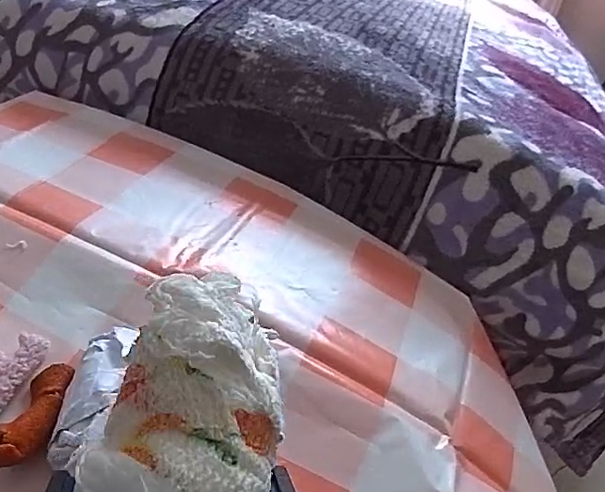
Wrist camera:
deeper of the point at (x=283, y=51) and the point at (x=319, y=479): The point at (x=283, y=51)
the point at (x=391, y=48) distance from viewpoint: 596 mm
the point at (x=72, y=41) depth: 523 mm
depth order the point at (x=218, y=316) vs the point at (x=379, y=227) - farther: The point at (x=379, y=227)
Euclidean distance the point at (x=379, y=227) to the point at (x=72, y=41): 344 mm
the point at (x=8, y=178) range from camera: 387 mm
